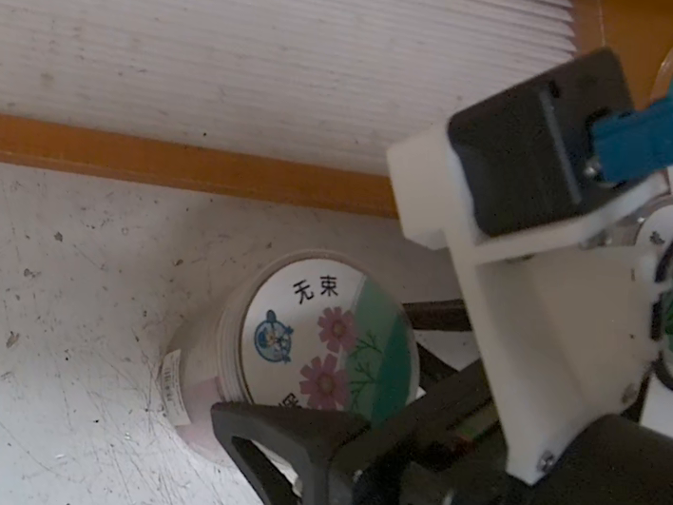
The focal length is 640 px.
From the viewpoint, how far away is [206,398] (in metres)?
0.258

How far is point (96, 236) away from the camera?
0.310 meters

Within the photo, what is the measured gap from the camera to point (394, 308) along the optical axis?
0.930 feet

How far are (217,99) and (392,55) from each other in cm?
12.5

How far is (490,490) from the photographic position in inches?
7.92

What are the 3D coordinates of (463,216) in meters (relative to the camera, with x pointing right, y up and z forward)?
(0.031, 0.008, 0.199)

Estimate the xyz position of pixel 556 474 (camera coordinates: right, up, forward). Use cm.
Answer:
(5.6, -5.8, 19.9)

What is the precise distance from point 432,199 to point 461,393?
57 millimetres

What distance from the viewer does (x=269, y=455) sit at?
233 mm

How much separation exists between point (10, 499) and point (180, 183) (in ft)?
0.567

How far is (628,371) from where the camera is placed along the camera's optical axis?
22.0 cm

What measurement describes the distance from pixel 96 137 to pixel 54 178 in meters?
0.029

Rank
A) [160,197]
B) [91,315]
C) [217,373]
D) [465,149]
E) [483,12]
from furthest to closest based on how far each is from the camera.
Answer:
[483,12]
[160,197]
[91,315]
[217,373]
[465,149]

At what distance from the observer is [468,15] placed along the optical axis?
488mm

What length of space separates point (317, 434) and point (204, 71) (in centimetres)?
23.2

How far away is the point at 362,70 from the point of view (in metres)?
0.430

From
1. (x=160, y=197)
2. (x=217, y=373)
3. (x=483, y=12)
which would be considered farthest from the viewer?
(x=483, y=12)

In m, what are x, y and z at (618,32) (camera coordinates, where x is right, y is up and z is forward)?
(0.161, 0.124, 0.506)

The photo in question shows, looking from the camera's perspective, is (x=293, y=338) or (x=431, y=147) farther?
(x=293, y=338)

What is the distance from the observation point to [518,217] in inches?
7.58

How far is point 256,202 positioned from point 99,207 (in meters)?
0.090

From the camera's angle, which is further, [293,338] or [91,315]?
[91,315]
